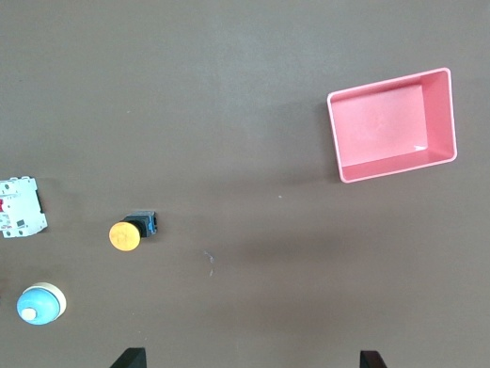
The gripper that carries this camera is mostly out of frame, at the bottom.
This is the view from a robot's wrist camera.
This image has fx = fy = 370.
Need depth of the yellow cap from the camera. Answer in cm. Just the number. 46.8
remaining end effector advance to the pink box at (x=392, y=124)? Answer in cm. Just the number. 35.5
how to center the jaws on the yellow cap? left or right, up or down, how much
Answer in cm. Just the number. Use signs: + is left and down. [+18.8, -1.3]
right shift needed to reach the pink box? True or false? true
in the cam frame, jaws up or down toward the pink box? up
